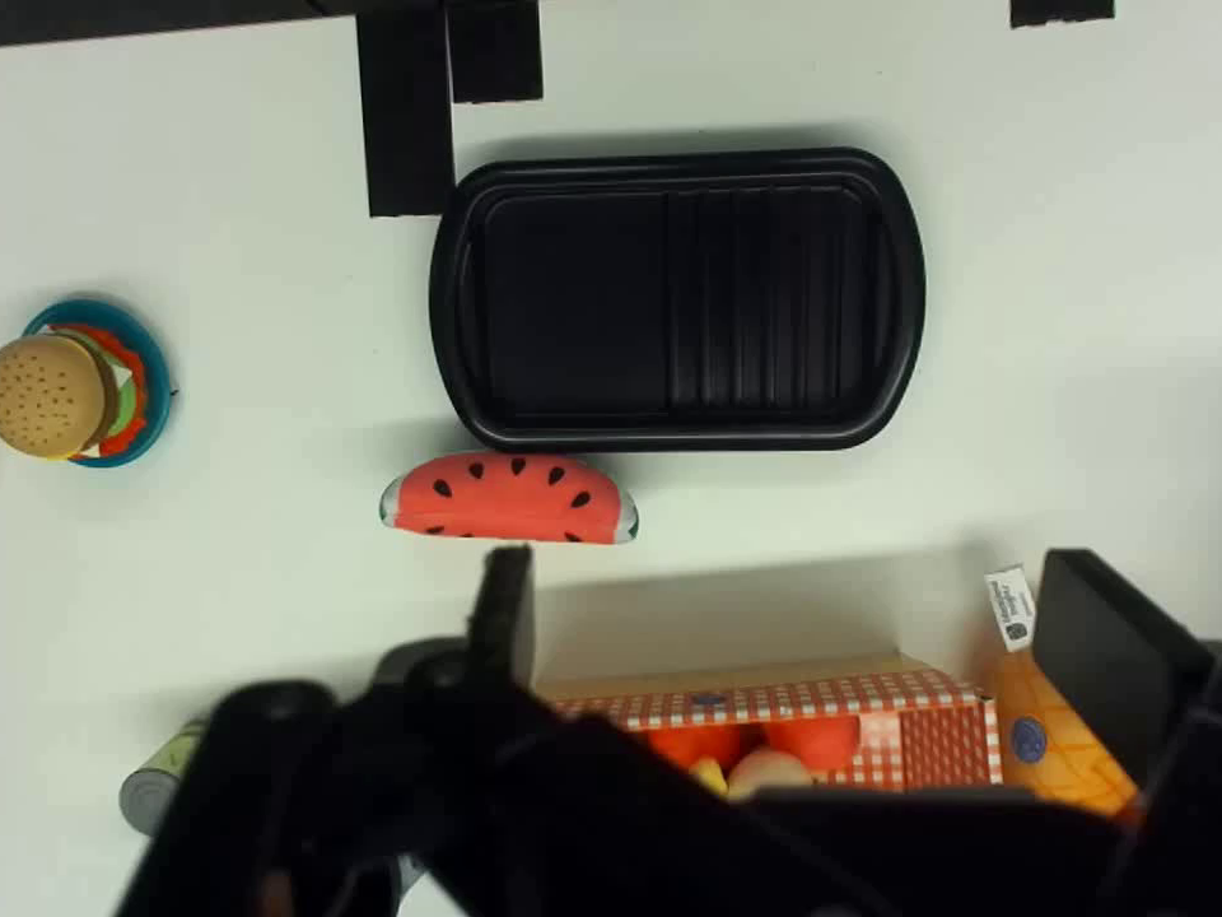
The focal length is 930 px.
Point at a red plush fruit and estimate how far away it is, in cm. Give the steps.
Position in the image: (820, 740)
Endpoints: (773, 747), (859, 742)
Span in pixels = sqrt((859 - 773)^2 + (747 - 742)^2) = 86 px
Physical span ≈ 4.8 cm
Distance = focal length * physical span / span in pixels = 930 * 4.8 / 86 = 51.9 cm
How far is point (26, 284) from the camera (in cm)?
55.6
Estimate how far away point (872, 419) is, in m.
0.500
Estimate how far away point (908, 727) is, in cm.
53.4
